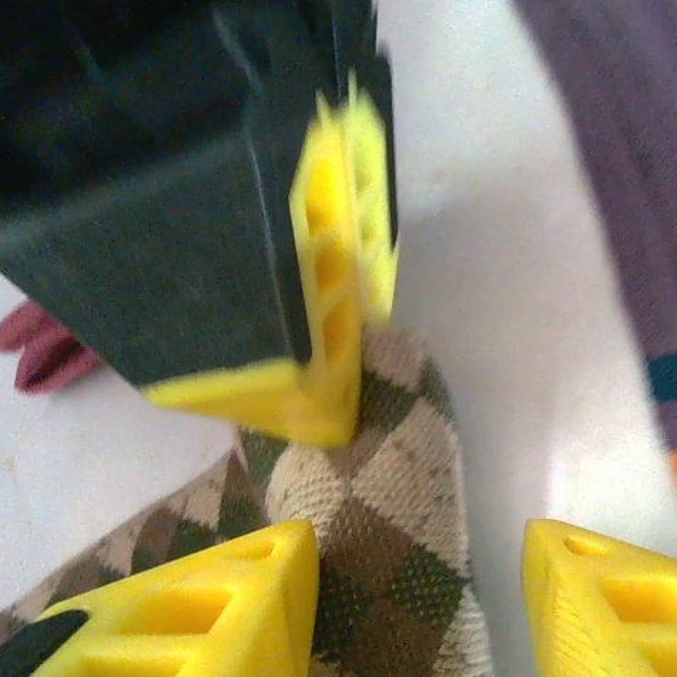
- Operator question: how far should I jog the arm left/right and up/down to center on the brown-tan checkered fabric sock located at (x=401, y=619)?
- 0.1 inches to the left, 0.5 inches down
